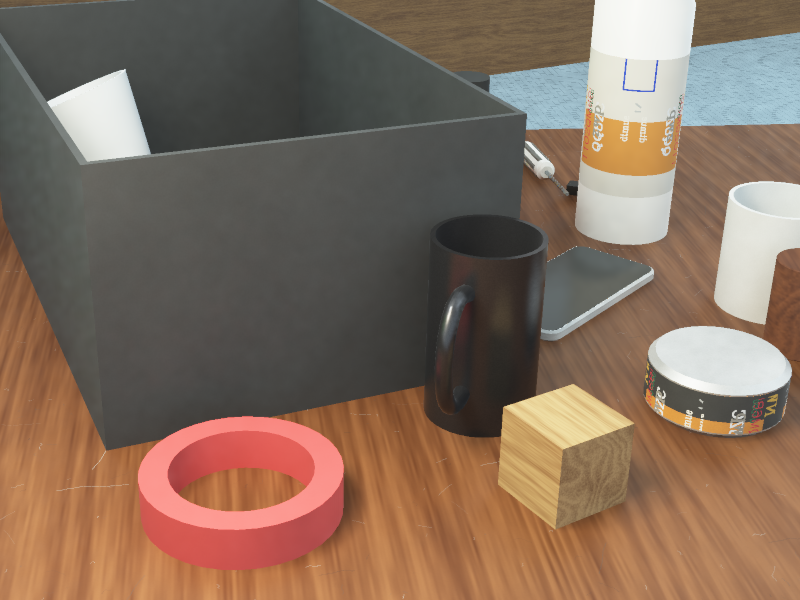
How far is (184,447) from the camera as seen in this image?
0.661 m

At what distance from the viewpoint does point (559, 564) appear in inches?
24.27

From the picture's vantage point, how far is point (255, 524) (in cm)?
60.0

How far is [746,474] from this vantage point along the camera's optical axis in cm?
69.4

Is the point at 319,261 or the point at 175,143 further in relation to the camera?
the point at 175,143

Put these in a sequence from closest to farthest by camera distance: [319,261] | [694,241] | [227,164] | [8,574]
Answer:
[8,574] → [227,164] → [319,261] → [694,241]

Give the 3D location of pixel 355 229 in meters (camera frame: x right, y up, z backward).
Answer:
(-0.026, 0.040, -0.710)

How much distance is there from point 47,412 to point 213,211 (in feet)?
0.565

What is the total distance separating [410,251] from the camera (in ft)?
2.401

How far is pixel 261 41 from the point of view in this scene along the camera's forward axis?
3.404 ft

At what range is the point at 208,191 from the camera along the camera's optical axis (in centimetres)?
66.2

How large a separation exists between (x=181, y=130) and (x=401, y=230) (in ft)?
1.246

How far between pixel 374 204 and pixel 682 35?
348mm

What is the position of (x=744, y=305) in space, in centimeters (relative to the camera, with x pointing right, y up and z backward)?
(24.2, -0.4, -86.9)

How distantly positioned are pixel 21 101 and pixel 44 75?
0.190 metres

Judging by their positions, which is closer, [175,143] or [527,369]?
[527,369]

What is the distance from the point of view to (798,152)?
3.989 ft
